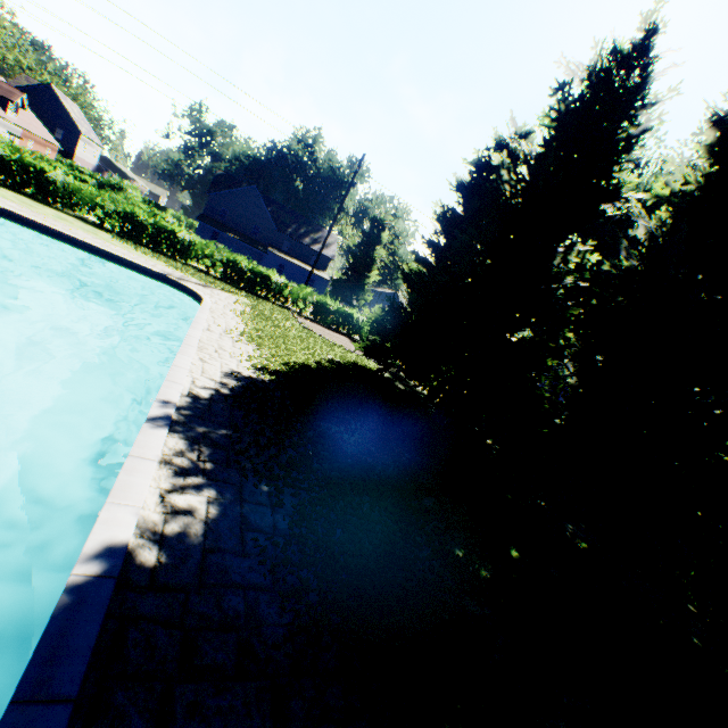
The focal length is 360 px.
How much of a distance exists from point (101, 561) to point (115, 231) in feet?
78.3

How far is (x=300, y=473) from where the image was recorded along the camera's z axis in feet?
18.5

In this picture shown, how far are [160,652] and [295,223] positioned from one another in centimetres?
6406

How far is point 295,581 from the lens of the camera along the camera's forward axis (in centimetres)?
364

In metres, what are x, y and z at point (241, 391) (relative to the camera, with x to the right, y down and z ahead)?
(-2.53, 0.58, 7.53)

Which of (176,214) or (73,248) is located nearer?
(73,248)

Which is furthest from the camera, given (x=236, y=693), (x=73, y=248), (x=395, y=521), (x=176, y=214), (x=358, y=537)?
(x=176, y=214)

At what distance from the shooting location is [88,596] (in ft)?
8.57

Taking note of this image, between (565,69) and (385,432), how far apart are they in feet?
44.6

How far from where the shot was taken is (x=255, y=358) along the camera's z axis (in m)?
10.3

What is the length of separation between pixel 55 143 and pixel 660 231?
7211cm

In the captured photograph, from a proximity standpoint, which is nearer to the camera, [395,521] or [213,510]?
[213,510]

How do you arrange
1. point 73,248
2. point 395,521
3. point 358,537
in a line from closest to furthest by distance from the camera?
point 358,537, point 395,521, point 73,248

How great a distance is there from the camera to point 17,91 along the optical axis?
1618 inches

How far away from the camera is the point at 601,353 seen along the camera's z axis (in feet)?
27.0

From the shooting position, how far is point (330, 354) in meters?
16.4

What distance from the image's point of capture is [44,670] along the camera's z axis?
2141 millimetres

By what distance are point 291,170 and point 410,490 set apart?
77715mm

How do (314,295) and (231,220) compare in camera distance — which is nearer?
(314,295)

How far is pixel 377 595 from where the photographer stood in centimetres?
391

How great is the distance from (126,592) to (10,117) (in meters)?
62.2

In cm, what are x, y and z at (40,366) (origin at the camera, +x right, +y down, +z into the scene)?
(-887, 8, 998)

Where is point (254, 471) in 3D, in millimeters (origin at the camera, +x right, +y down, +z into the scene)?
(-1533, 1501, 5082)
